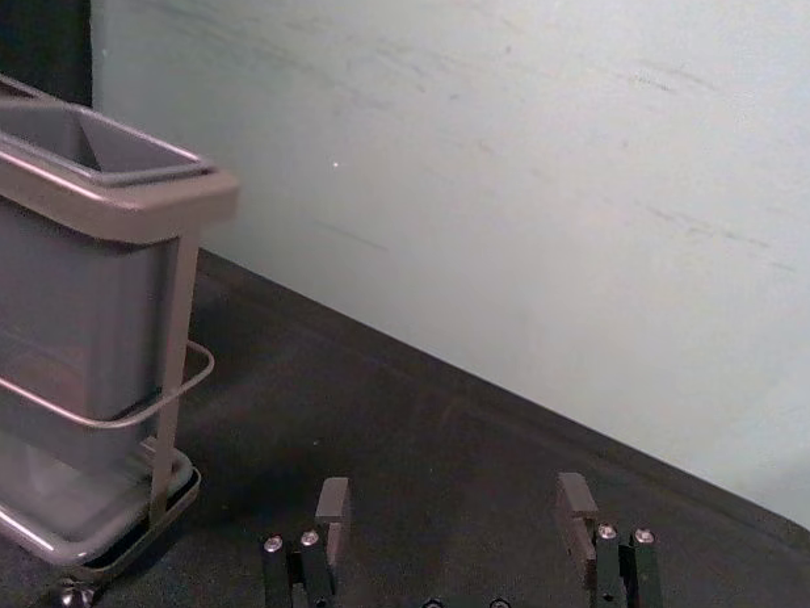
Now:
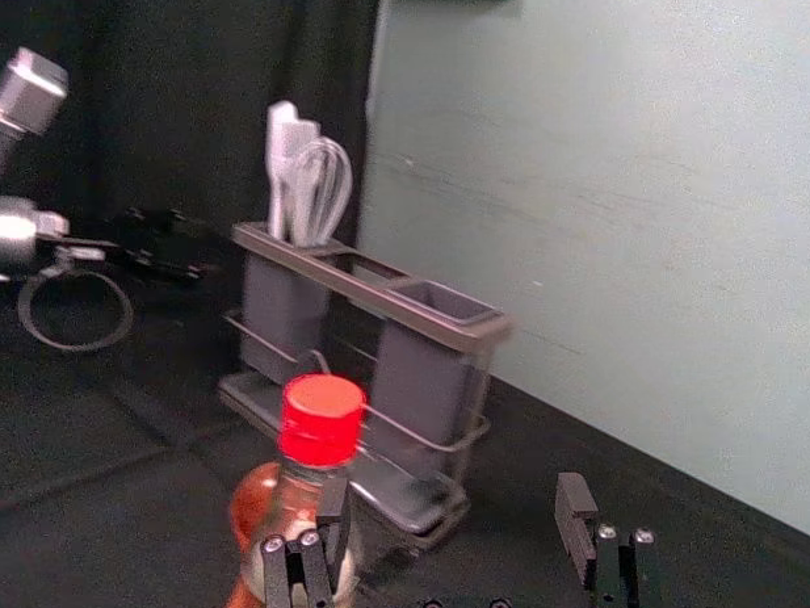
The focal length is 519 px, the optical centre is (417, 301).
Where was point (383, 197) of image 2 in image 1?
[126, 38]
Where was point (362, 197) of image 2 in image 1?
[94, 37]
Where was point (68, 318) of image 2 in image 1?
out of view
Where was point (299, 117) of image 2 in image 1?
out of view
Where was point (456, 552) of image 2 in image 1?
[171, 572]
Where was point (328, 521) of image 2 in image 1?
on the gripper
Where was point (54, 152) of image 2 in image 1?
out of view
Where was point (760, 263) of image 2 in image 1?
[576, 145]
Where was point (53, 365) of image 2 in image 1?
out of view
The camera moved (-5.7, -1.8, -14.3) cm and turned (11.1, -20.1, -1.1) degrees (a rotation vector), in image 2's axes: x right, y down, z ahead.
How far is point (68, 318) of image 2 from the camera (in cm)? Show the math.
Same point in image 1: out of view, so can't triangulate
Depth by eye ≈ 53.3 cm
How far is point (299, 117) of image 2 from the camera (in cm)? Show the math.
Same point in image 1: out of view, so can't triangulate
Depth by eye ≈ 97.8 cm
